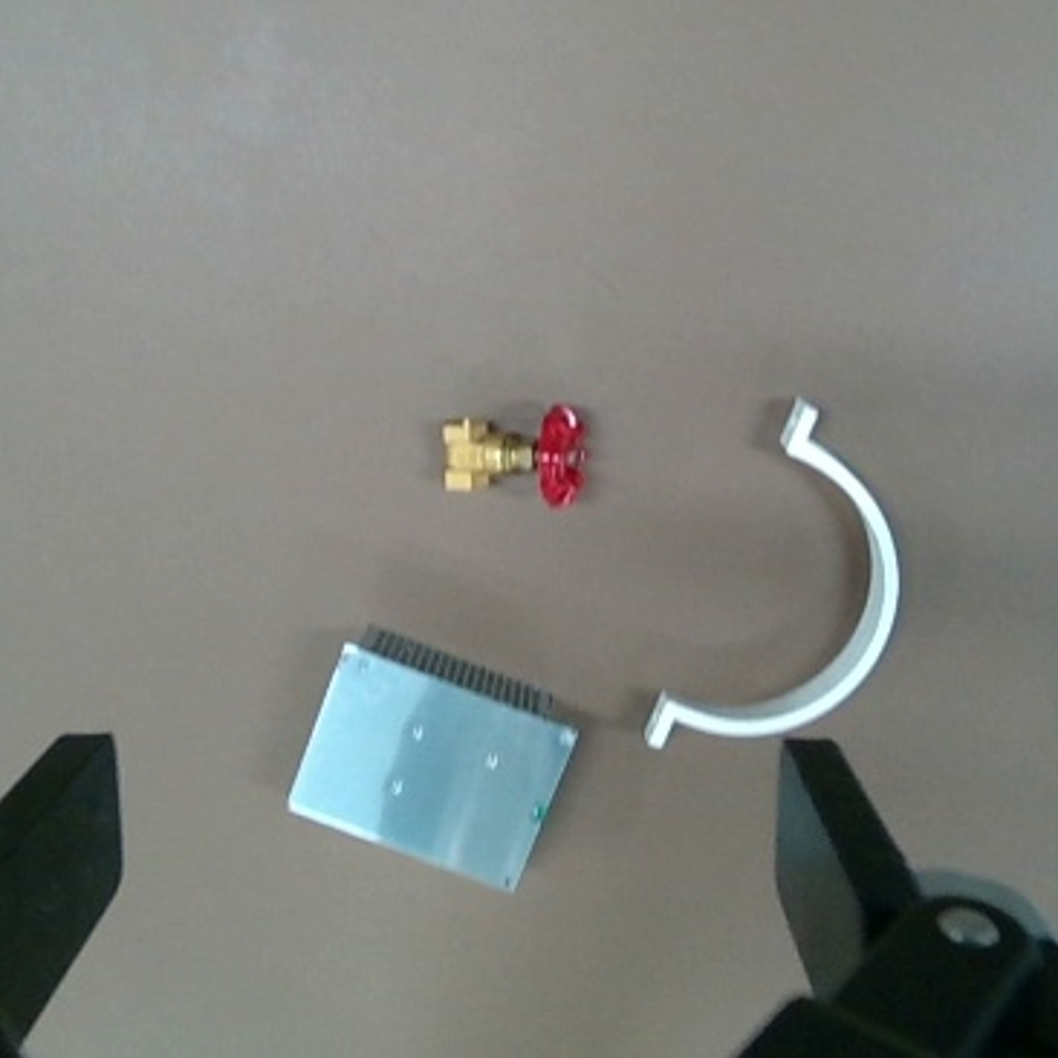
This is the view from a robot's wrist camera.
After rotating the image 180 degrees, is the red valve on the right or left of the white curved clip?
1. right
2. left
1
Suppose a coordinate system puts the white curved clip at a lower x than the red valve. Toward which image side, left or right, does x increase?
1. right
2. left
2
